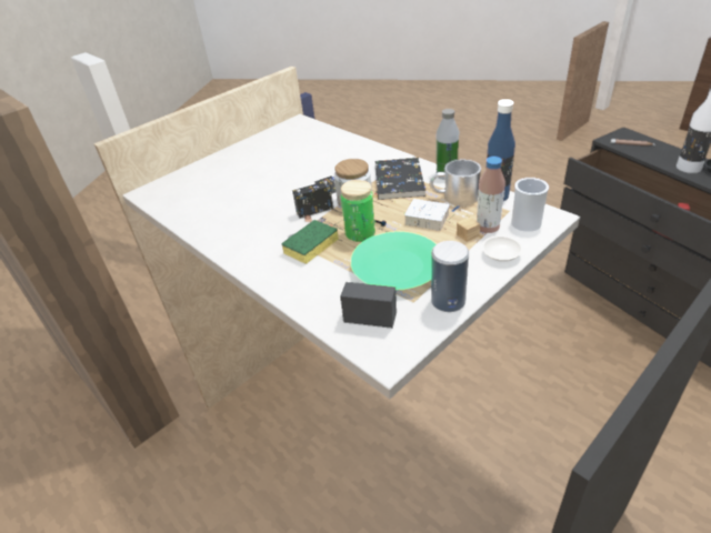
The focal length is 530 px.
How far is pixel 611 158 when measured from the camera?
2019 mm

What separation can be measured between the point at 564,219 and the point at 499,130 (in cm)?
24.5

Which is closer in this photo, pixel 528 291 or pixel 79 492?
pixel 79 492

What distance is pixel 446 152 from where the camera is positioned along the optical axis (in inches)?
51.28

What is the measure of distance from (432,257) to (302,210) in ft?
1.424

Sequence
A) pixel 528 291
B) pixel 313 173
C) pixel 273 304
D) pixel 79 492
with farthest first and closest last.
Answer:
pixel 528 291
pixel 79 492
pixel 313 173
pixel 273 304

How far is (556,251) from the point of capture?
2.566 m

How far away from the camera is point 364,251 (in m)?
1.124

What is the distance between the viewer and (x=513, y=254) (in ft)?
3.580

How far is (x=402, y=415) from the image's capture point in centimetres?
192.2

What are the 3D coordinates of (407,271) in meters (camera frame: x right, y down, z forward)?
(0.105, 0.010, 1.080)

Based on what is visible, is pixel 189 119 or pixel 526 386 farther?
pixel 526 386

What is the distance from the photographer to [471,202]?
1.251m

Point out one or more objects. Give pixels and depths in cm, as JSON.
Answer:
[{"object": "bottle", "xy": [490, 197], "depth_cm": 110.5}, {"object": "book", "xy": [399, 178], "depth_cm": 134.4}, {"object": "box", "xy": [369, 304], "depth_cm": 94.0}]

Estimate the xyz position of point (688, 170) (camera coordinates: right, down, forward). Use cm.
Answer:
(112.3, -32.4, 179.5)

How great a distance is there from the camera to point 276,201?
1338 millimetres

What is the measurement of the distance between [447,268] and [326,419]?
3.914 feet

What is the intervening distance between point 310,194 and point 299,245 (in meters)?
0.164
